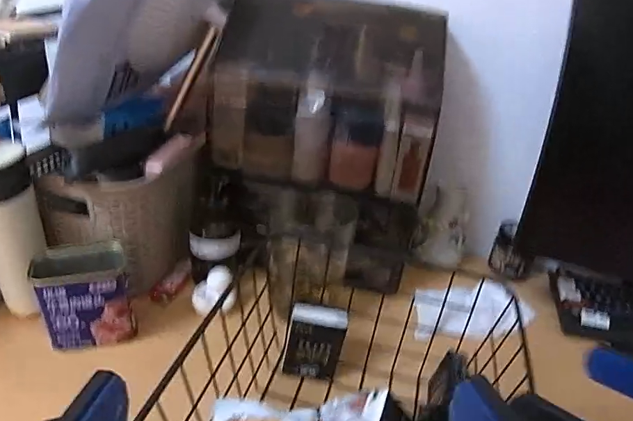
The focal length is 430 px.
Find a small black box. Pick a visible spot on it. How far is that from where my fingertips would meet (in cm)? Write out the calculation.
Where the fingertips would meet: pixel (286, 367), depth ~ 13.1 cm
Small black box: pixel (316, 339), depth ~ 36.2 cm
Ahead = object depth - fingertip depth = 36.2 - 13.1 = 23.1 cm
Right of the fingertips ~ 2.5 cm
Down from the fingertips ~ 3.6 cm
Distance = sqrt(ahead**2 + right**2 + down**2) = sqrt(23.1**2 + 2.5**2 + 3.6**2) = 23.5 cm
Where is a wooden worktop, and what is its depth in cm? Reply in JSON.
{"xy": [1, 374], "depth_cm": 34.4}
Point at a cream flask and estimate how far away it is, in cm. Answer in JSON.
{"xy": [5, 220], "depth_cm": 34.4}
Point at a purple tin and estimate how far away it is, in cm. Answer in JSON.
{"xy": [85, 296], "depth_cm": 35.4}
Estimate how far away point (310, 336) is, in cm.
36.1
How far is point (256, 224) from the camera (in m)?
0.481
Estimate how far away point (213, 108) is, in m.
0.442
